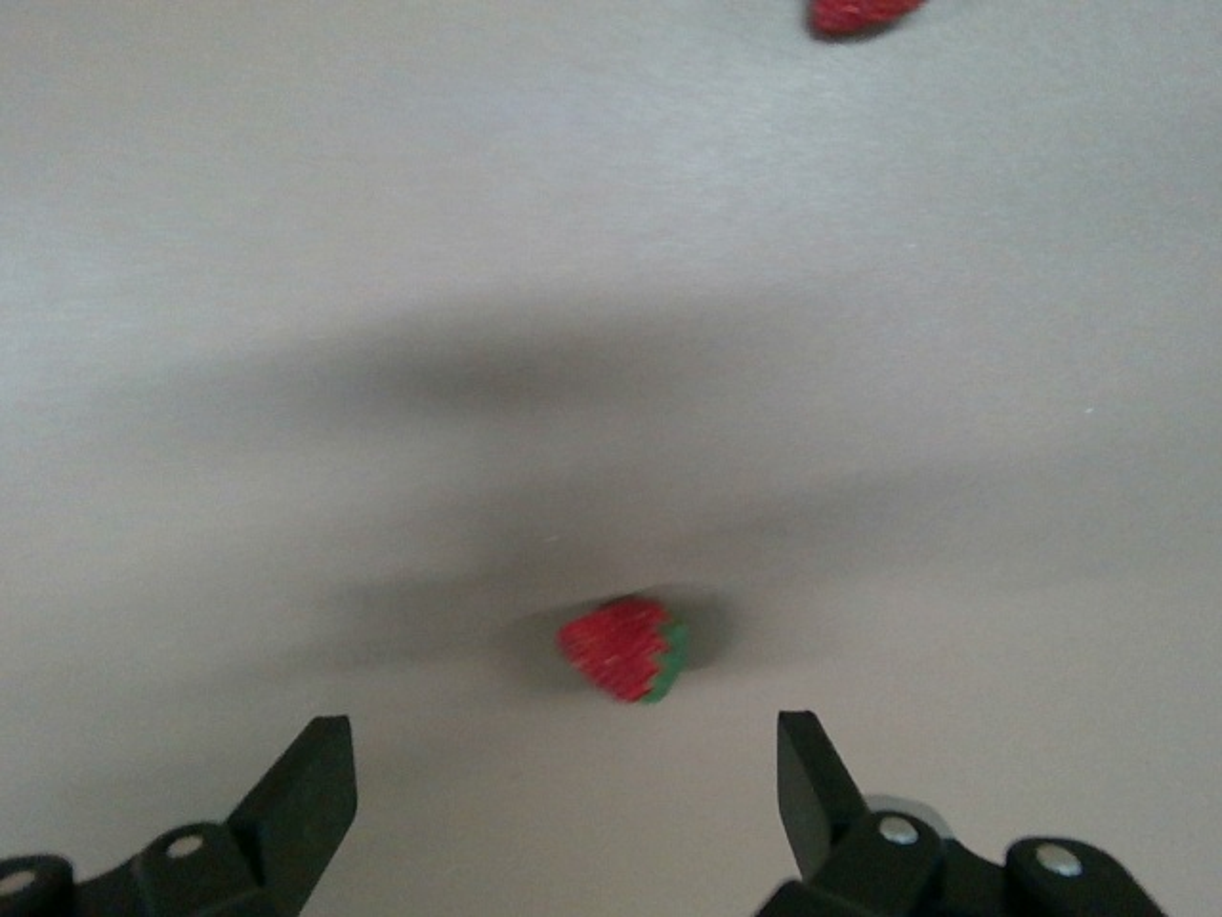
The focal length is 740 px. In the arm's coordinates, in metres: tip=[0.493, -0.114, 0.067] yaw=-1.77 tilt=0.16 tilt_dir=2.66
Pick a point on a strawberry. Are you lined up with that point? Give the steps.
Strawberry: at (631, 640)
Where the gripper would land: (588, 591)
Error right in the picture ≈ 0.013 m
Error up in the picture ≈ -0.011 m
Picture right, in the arm's axes = (cos(yaw), sin(yaw)) = (cos(-1.77), sin(-1.77)) = (-0.198, -0.980)
Picture up, in the arm's axes = (-sin(yaw), cos(yaw)) = (0.980, -0.198)
Move = error right × picture right + error up × picture up = 0.013 × (-0.198, -0.980) + (-0.011) × (0.980, -0.198) = (-0.013, -0.011) m
New position = tip + move = (0.493, -0.114) + (-0.013, -0.011) = (0.480, -0.125) m
Distance to move = √((-0.013)² + (-0.011)²) = 0.017 m
Lined up (within 0.02 m)? 0.017 < 0.02, so yes
